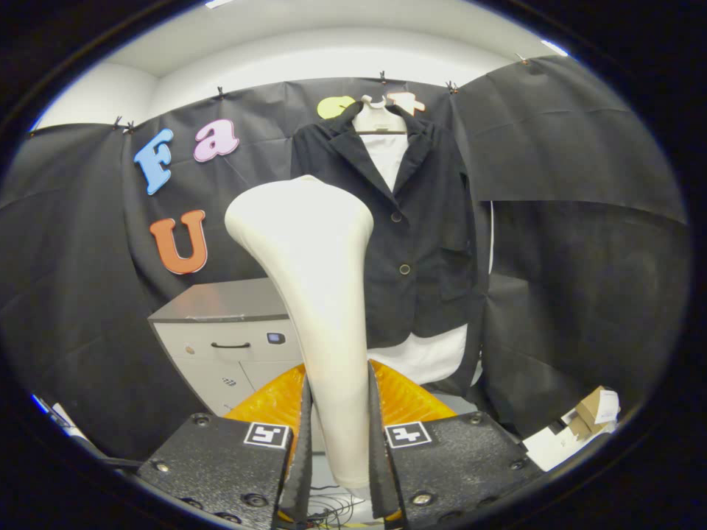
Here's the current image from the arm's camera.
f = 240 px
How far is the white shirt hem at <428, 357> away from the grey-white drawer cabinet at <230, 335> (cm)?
roughly 51.1 cm

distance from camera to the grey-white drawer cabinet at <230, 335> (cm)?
The camera is 50.9 cm from the grey-white drawer cabinet at <230, 335>.

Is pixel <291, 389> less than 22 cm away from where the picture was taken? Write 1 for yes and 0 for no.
1

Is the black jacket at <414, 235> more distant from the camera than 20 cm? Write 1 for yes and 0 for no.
1

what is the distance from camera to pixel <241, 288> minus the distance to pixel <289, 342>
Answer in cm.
15.1 cm farther.

